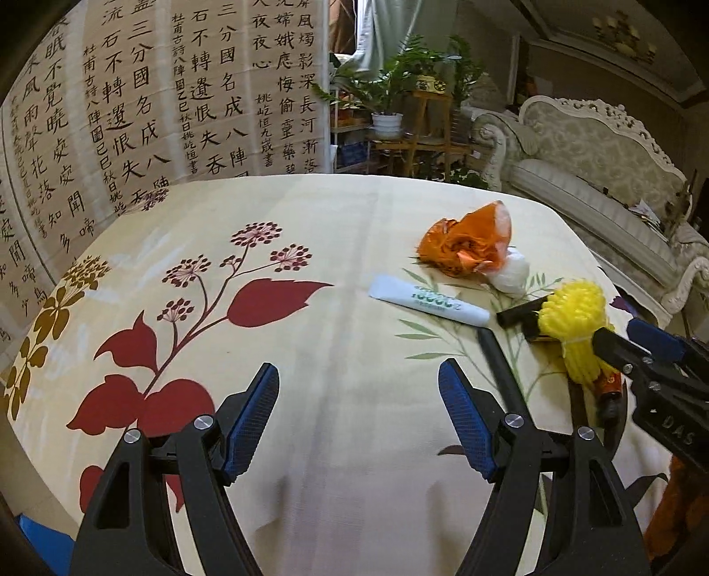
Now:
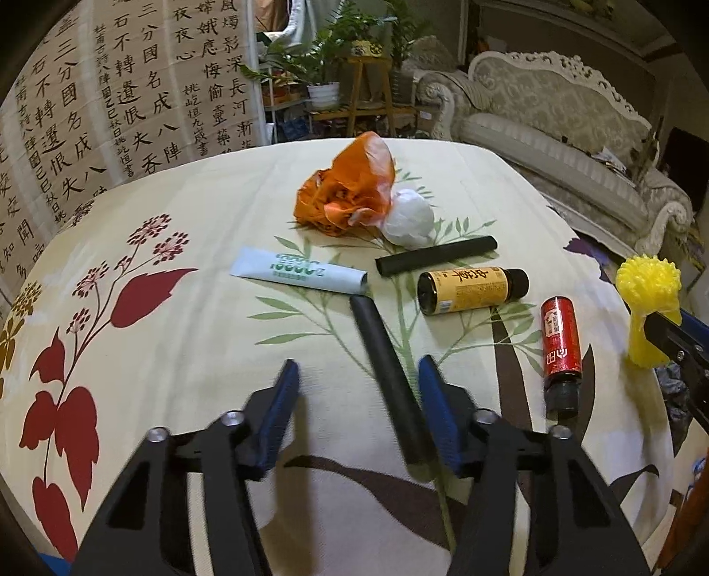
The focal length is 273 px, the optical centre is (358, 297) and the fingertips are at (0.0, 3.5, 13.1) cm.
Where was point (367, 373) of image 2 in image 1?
[493, 387]
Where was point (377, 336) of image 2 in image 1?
[499, 360]
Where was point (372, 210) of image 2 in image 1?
[492, 263]
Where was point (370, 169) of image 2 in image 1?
[494, 231]
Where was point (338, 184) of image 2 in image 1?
[466, 236]
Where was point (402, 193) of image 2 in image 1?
[512, 252]
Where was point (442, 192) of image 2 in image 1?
[523, 248]
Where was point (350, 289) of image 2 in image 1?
[480, 323]
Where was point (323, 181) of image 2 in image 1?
[450, 230]
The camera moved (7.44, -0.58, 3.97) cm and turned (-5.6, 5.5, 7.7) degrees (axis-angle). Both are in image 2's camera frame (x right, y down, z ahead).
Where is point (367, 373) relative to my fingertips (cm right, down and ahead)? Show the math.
In image 1: (493, 387)
Lens distortion: too large to triangulate
Depth by eye ≈ 13.0 cm
Right of the camera = (x − centre x) × depth ÷ focal length = (367 − 358) × 13.0 ÷ 273 = 0.4 cm
Down from the camera = (y − centre y) × depth ÷ focal length = (373 − 297) × 13.0 ÷ 273 = 3.6 cm
Offset = (right, down, depth) − fingertips = (0.4, 3.6, 13.0) − (0.0, 3.5, 13.1) = (0.4, 0.1, -0.1) cm
Would closing now pinch that exact spot? yes
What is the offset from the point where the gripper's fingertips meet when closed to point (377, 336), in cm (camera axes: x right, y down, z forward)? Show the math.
In image 1: (499, 360)
Lens distortion: too large to triangulate
Depth by eye ≈ 13.6 cm
Right of the camera = (x − centre x) × depth ÷ focal length = (377 − 358) × 13.6 ÷ 273 = 0.9 cm
Down from the camera = (y − centre y) × depth ÷ focal length = (336 − 297) × 13.6 ÷ 273 = 1.9 cm
Offset = (right, down, depth) − fingertips = (0.9, 1.9, 13.6) − (0.0, 3.5, 13.1) = (0.9, -1.6, 0.5) cm
Would closing now pinch that exact spot? maybe
